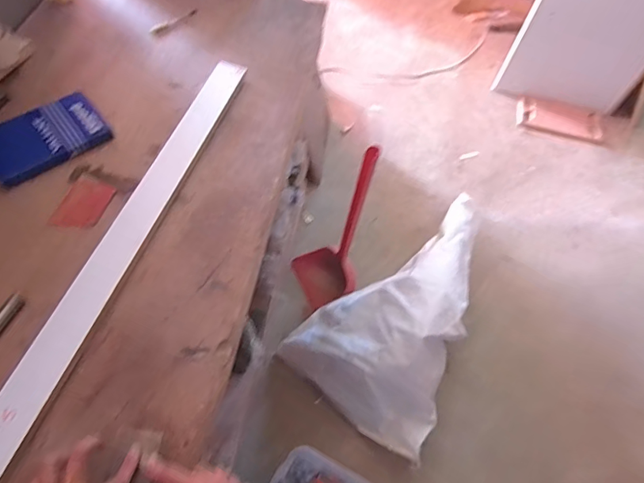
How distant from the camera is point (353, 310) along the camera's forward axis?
4.531ft

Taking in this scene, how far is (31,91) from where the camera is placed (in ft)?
2.976

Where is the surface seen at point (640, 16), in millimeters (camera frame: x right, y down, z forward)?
(1365, -972, 1964)

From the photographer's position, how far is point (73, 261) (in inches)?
28.25

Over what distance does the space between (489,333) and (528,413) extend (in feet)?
0.922

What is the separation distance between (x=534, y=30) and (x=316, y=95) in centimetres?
115.2

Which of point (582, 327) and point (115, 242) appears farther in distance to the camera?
point (582, 327)

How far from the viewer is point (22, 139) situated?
2.651ft

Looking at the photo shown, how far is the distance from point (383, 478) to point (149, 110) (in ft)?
4.019

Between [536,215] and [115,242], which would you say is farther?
[536,215]

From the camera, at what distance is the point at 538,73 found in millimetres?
2241

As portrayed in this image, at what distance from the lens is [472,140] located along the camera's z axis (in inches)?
84.26

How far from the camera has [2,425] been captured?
22.40 inches

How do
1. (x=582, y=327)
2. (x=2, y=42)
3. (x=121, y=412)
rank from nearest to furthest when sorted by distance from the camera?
1. (x=121, y=412)
2. (x=2, y=42)
3. (x=582, y=327)

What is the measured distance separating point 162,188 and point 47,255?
22.3cm

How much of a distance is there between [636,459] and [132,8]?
1.964m

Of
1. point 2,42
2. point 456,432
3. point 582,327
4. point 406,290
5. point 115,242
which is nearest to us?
point 115,242

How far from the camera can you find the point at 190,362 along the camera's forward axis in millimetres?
653

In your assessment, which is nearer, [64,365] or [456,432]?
[64,365]

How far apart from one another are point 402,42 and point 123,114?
2033 mm

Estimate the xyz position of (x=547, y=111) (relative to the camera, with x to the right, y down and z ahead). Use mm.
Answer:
(1136, -661, 2302)

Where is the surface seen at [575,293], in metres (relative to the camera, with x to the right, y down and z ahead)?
(1.005, 0.206, 1.839)

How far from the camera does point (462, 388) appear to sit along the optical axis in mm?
1581
